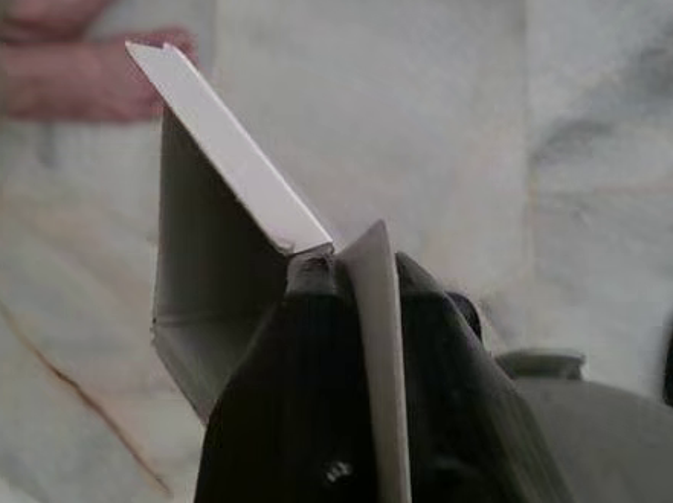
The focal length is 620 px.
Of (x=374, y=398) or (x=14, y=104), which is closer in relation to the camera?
(x=374, y=398)

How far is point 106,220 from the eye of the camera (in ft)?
2.342

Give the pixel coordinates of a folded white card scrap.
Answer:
(218,198)

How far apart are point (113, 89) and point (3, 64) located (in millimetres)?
112

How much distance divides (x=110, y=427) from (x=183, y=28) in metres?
0.472

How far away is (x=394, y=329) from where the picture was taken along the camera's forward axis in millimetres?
69

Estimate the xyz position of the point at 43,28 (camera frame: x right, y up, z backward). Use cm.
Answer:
(-31.7, 24.2, -64.1)

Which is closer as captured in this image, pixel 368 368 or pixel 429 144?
pixel 368 368

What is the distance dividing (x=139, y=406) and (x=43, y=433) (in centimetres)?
13.4

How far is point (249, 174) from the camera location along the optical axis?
11.1cm

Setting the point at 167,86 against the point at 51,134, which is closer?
the point at 167,86

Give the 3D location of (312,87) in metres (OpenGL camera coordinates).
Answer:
(-0.027, 0.181, -0.675)

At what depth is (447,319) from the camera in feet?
0.233

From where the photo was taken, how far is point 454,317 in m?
0.072

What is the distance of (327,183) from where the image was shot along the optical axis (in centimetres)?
67.3

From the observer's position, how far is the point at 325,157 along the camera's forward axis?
0.673 m

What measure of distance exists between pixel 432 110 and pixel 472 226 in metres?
0.130

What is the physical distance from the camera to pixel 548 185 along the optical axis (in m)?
0.647
